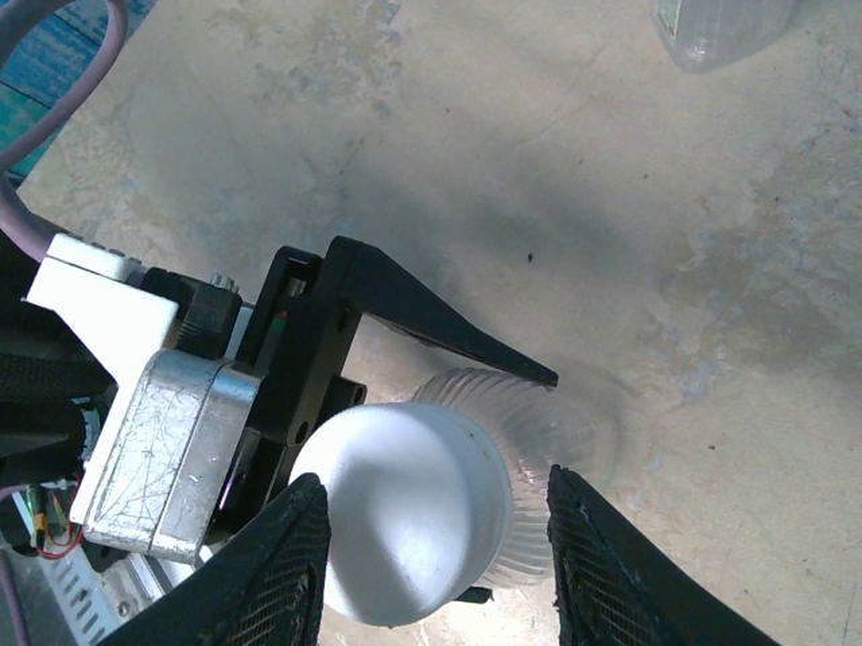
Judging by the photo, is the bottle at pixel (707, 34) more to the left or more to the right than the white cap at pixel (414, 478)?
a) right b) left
a
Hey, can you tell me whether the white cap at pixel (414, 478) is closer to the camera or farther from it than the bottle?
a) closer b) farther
a
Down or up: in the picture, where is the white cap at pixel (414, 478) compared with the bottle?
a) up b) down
b
